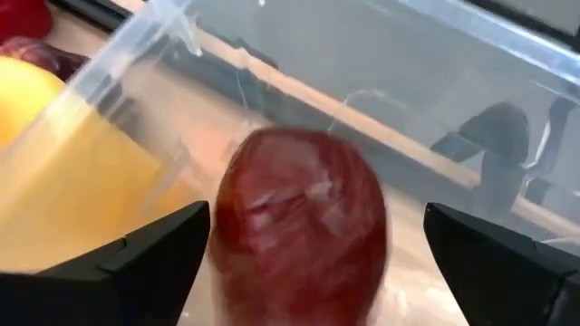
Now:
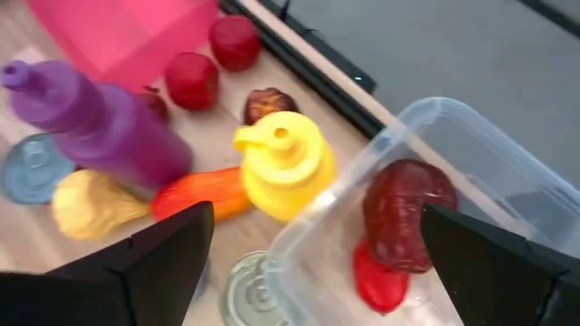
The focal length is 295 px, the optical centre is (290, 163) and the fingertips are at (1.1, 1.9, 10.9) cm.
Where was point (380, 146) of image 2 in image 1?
[134, 35]
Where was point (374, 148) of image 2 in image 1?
[124, 39]
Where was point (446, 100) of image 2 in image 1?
out of view
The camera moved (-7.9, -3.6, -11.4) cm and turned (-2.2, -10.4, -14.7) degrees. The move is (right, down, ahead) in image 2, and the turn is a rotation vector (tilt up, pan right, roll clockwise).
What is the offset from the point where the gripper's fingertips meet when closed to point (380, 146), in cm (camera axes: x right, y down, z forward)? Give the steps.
In image 1: (134, 35)
Lens distortion: small
With the camera's turn undone = (134, 35) rotated by (2.2, 10.4, 14.7) degrees = (230, 3)
Shift in x = 230 - 380 = -150 px
Pixels from centre = 230 - 290 = -60 px
Depth = (focal length * move right - pixels from centre * move ahead) / shift = (295 * (-7.9) - (-60) * (-11.4)) / (-150) = (-2330.5 - 684) / (-150) = -3014.5 / (-150) = 20.1 cm
Right of the camera = (x - centre x) * depth / focal length = (380 - 290) * 20.1 / 295 = 6.1 cm
Down from the camera = (y - centre y) * depth / focal length = (146 - 163) * 20.1 / 295 = -1.2 cm
From the fingertips = (right, down, depth) - fingertips = (6.1, -1.2, 20.1) - (1.1, 1.9, 10.9) = (5.0, -3.1, 9.2) cm
Between the fingers? no
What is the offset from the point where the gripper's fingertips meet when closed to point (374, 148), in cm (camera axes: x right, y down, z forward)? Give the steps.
In image 1: (124, 39)
Lens distortion: small
With the camera's turn undone = (124, 39) rotated by (2.2, 10.4, 14.7) degrees = (221, 5)
Shift in x = 221 - 374 = -153 px
Pixels from centre = 221 - 290 = -69 px
Depth = (focal length * move right - pixels from centre * move ahead) / shift = (295 * (-7.9) - (-69) * (-11.4)) / (-153) = (-2330.5 - 786.6) / (-153) = -3117.1 / (-153) = 20.4 cm
Right of the camera = (x - centre x) * depth / focal length = (374 - 290) * 20.4 / 295 = 5.8 cm
Down from the camera = (y - centre y) * depth / focal length = (148 - 163) * 20.4 / 295 = -1.0 cm
From the fingertips = (right, down, depth) - fingertips = (5.8, -1.0, 20.4) - (1.1, 1.9, 10.9) = (4.7, -2.9, 9.5) cm
Between the fingers? no
